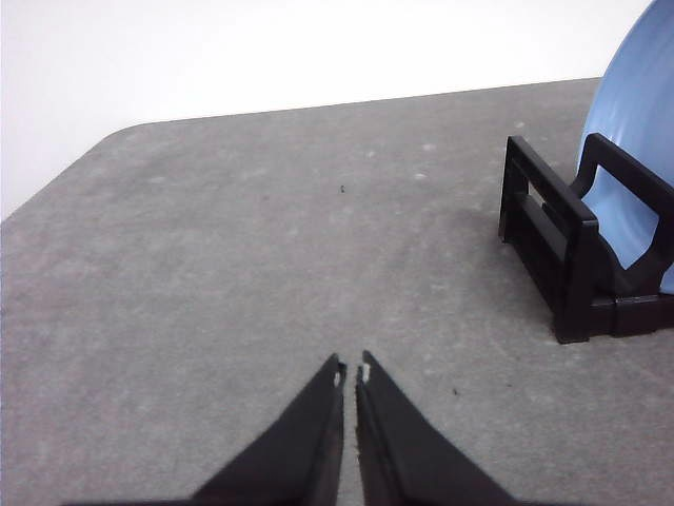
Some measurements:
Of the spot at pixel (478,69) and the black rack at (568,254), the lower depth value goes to the black rack at (568,254).
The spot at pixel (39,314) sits 36.0 centimetres from the camera.
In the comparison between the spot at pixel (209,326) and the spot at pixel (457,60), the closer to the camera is the spot at pixel (209,326).
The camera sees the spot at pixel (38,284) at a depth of 39.6 centimetres.
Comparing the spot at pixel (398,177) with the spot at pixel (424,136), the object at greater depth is the spot at pixel (424,136).
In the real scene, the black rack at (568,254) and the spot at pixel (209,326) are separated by 22.8 centimetres, point to point.
